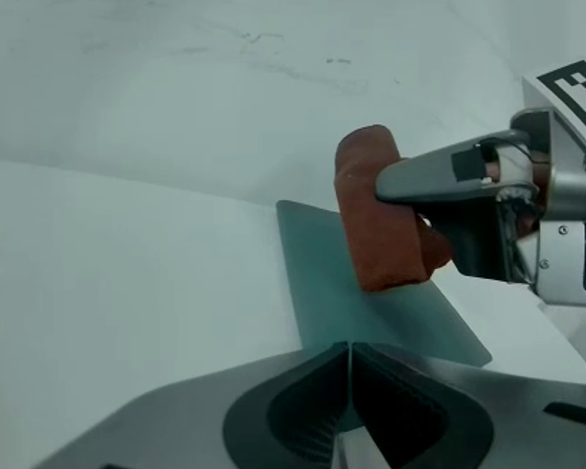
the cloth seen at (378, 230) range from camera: 14.2 cm
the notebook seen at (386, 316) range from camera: 14.6 cm
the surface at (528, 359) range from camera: 13.7 cm
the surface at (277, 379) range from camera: 7.3 cm
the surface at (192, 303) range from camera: 13.9 cm
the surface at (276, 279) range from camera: 17.4 cm
